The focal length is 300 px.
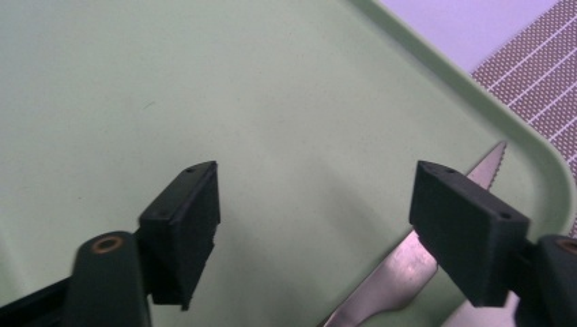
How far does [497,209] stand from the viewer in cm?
7.0

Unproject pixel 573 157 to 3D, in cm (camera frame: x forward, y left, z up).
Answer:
(14.4, -14.0, 0.3)

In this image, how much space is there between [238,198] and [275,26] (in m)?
0.11

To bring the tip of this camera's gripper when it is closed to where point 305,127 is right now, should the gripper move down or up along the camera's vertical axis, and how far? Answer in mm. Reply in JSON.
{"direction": "up", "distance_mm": 27}

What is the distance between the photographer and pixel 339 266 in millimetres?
149

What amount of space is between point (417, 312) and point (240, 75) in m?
0.16

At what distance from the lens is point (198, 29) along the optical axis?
7.60 inches

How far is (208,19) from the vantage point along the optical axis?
0.635 ft

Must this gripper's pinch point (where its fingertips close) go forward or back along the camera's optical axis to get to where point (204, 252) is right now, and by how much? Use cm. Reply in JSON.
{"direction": "back", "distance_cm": 2.7}

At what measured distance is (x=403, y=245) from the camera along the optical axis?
0.478ft

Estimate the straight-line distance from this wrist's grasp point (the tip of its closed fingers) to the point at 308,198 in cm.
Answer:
4.8

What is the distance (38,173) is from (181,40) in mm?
124

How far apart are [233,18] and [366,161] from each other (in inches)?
4.93

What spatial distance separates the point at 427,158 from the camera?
15.5 centimetres

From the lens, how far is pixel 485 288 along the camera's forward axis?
2.76 inches

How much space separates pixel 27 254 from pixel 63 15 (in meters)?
0.16

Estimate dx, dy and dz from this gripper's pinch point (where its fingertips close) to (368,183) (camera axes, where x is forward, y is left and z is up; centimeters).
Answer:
(4.4, -3.3, -0.4)

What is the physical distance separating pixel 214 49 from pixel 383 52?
0.10m

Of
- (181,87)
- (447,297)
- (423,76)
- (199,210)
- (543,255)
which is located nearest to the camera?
(543,255)

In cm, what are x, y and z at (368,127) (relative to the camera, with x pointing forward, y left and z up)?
(16.3, -4.4, 2.0)

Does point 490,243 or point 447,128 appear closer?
point 490,243

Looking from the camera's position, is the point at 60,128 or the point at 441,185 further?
the point at 60,128

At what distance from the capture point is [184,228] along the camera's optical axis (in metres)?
0.07

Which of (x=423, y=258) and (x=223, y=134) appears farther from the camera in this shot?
(x=223, y=134)

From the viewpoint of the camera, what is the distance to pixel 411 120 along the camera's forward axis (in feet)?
0.53

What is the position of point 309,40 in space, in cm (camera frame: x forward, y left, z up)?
(18.0, -1.3, 7.5)

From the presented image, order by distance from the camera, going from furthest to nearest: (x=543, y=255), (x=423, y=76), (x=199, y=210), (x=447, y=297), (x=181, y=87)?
(x=181, y=87)
(x=423, y=76)
(x=447, y=297)
(x=199, y=210)
(x=543, y=255)
